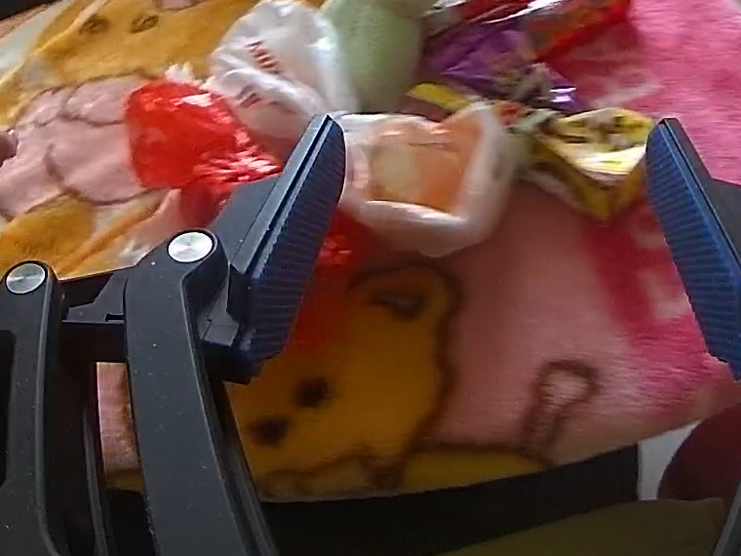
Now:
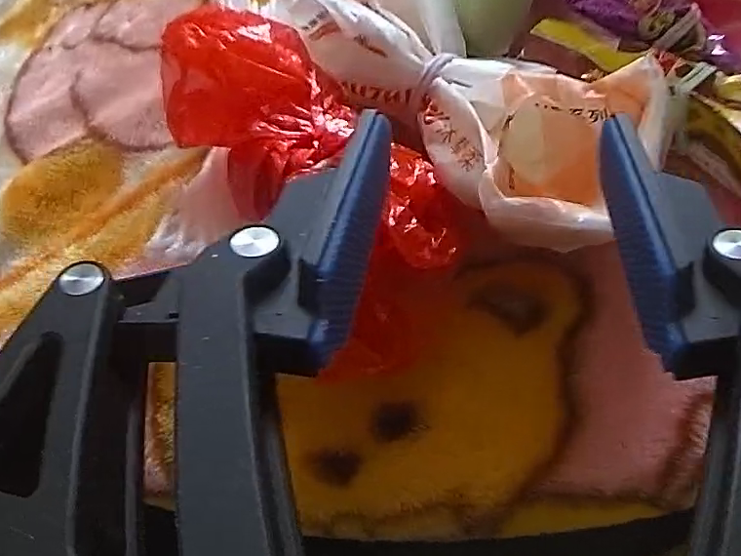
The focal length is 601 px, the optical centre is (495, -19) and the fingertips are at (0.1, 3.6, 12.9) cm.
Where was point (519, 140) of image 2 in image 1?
[393, 170]
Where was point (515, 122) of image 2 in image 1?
[386, 155]
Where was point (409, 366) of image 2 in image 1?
[320, 348]
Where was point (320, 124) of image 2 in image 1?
[245, 164]
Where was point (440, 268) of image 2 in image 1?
[334, 267]
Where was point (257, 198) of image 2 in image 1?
[200, 219]
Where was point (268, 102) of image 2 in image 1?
[207, 151]
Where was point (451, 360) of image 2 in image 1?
[354, 343]
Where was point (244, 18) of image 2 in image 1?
[187, 89]
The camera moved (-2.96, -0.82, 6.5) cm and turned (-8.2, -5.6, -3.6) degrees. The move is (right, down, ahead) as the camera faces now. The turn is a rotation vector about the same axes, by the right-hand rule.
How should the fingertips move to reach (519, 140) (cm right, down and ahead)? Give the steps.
Same point in image 1: (393, 170)
Lens distortion: too large to triangulate
Depth by eye ≈ 16.0 cm
Right of the camera ≈ 0.6 cm
Down from the camera ≈ 4.4 cm
Offset = (right, down, depth) - fingertips = (0.6, 4.4, 16.0) - (0.1, 3.6, 12.9) = (0.5, 0.8, 3.1) cm
Between the fingers? no
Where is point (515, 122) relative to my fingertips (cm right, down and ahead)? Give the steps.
Same point in image 1: (386, 155)
Lens distortion: too large to triangulate
Depth by eye ≈ 16.3 cm
Right of the camera = (x - centre x) * depth / focal length = (515 - 495) * 16.3 / 601 = 0.5 cm
Down from the camera = (y - centre y) * depth / focal length = (122 - (-19)) * 16.3 / 601 = 3.8 cm
Offset = (right, down, depth) - fingertips = (0.5, 3.8, 16.3) - (0.1, 3.6, 12.9) = (0.4, 0.2, 3.4) cm
Between the fingers? no
